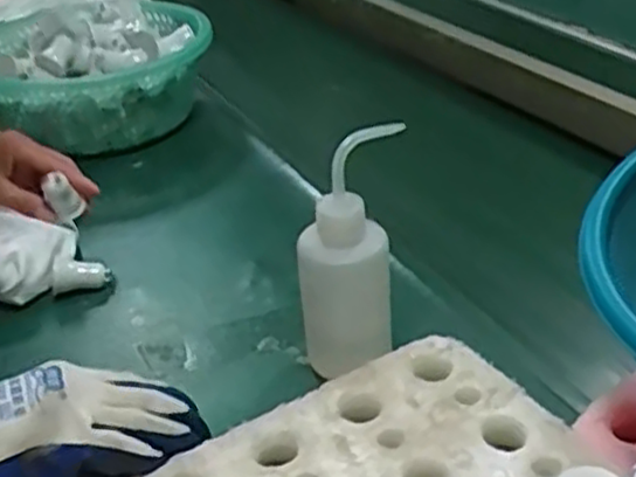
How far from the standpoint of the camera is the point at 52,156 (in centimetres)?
71.6

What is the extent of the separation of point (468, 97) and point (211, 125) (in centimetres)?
31.7

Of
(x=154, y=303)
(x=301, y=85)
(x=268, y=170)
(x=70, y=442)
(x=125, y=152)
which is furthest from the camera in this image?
(x=301, y=85)

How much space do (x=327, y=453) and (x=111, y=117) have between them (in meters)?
0.524

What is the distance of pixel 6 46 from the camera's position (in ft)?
3.381

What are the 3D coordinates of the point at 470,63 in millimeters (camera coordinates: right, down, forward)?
(184, -211, 990)

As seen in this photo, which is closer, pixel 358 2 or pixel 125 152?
pixel 125 152

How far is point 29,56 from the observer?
926 millimetres

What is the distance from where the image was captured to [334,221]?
21.31 inches

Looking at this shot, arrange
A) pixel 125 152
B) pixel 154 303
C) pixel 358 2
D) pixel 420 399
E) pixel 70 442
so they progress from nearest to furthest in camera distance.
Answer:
pixel 70 442 → pixel 420 399 → pixel 154 303 → pixel 125 152 → pixel 358 2

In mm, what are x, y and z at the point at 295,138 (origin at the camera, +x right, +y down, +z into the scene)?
(-29, -129, 1065)

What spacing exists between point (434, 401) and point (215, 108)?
591 millimetres

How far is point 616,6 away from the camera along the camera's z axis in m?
1.275

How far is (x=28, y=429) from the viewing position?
47.0 cm

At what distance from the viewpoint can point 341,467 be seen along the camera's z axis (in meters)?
0.482

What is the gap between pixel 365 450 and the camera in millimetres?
494

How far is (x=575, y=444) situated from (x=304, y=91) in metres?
0.724

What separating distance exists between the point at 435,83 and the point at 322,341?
527 mm

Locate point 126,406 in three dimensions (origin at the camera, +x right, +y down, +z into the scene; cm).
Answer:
(-11.4, 10.0, 49.6)

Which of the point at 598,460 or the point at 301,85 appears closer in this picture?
the point at 598,460

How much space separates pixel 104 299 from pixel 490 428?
0.348 meters

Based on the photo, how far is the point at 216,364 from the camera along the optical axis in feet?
2.043

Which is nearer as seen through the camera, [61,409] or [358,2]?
[61,409]
